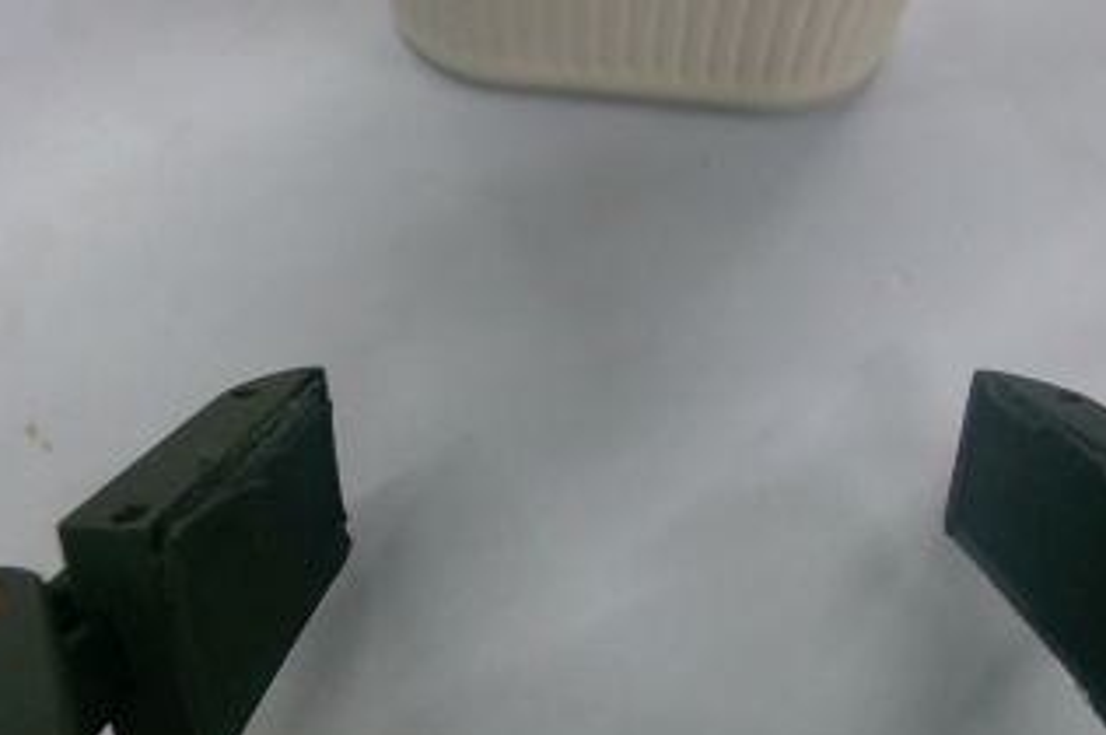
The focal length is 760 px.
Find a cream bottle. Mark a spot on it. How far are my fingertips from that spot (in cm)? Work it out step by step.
Where the fingertips would meet: pixel (666, 434), depth ≈ 11.2 cm
Cream bottle: pixel (656, 43), depth ≈ 13.3 cm
Forward = object depth - fingertip depth = 13.3 - 11.2 = 2.1 cm
Right of the fingertips ≈ 0.0 cm
Down from the fingertips ≈ -6.8 cm
Total distance = √(forward² + right² + down²) = √(2.1² + 0.0² + (-6.8)²) = 7.1 cm
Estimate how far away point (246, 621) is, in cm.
7.5
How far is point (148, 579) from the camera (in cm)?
6.4
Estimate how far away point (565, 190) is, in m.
0.136
